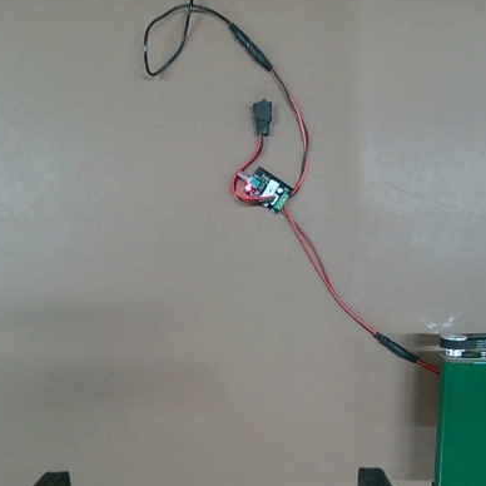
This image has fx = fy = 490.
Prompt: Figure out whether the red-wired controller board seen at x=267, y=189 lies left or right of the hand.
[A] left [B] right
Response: [B] right

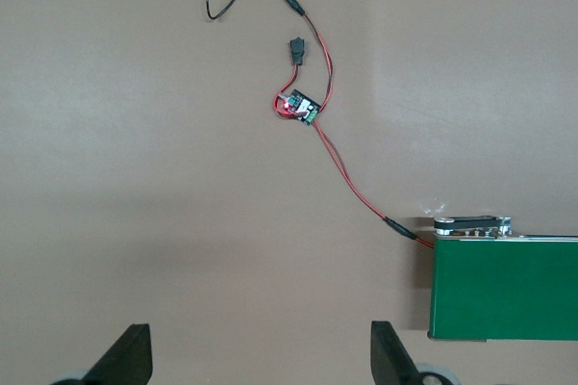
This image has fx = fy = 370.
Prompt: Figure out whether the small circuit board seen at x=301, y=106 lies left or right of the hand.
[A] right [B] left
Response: [A] right

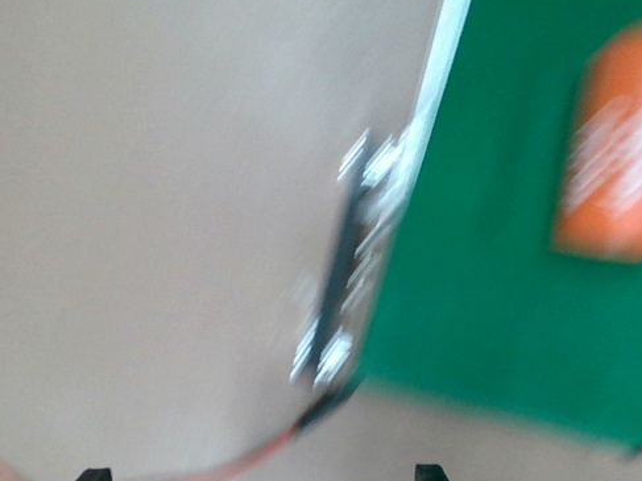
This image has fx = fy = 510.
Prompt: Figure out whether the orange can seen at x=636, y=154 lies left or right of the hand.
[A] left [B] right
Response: [B] right

